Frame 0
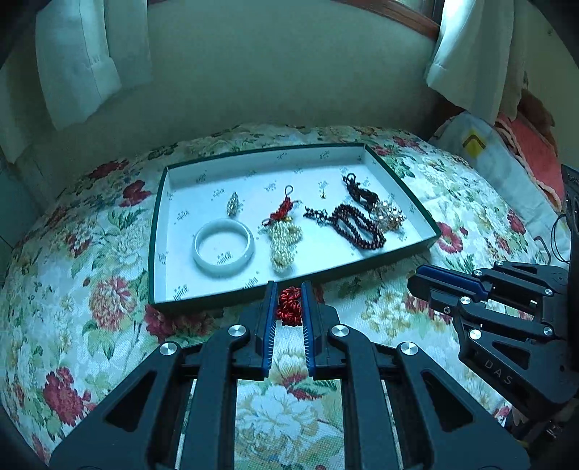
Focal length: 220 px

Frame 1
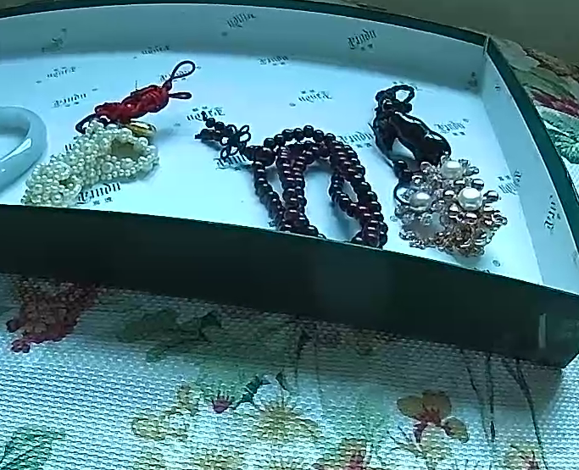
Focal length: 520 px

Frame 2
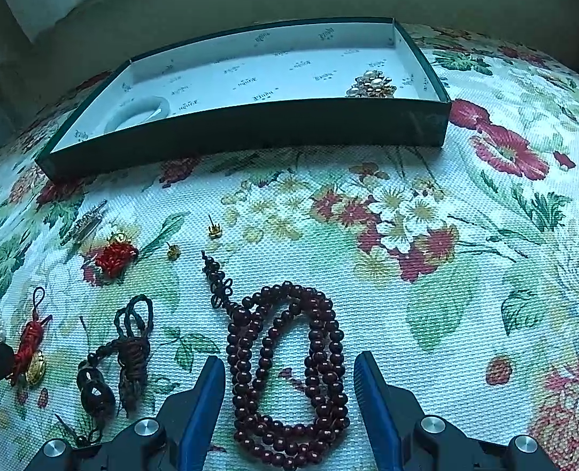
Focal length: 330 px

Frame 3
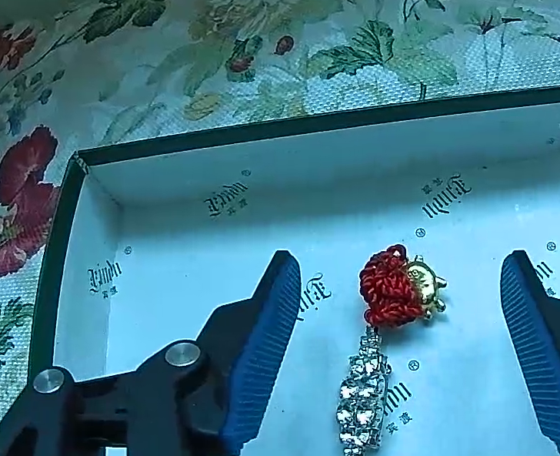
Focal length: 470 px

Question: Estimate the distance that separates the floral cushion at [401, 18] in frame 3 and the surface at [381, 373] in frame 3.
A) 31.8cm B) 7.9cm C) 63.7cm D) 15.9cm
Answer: D

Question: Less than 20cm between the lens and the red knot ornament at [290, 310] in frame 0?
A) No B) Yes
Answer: B

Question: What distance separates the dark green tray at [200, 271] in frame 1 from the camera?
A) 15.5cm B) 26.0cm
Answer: A

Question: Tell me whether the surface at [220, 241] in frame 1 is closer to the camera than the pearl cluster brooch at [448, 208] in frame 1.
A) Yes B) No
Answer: A

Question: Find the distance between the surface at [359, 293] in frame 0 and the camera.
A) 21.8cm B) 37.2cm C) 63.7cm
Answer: A

